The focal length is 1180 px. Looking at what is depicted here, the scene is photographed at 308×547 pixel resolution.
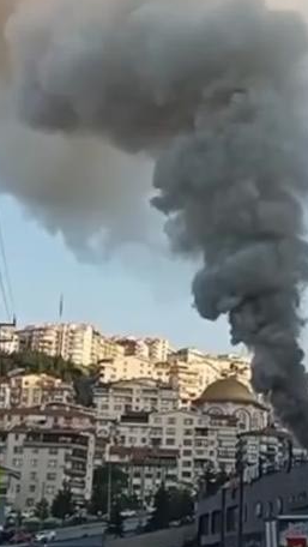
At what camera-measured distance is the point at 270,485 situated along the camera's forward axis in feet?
257

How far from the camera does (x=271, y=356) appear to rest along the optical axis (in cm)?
4392

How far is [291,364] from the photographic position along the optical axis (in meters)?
45.1

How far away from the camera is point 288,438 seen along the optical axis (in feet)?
222

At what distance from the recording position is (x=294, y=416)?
51.8 metres

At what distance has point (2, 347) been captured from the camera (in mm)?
76104

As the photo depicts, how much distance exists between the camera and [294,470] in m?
72.2

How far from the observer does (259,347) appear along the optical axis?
143ft

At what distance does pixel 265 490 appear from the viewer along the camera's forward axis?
79898 mm
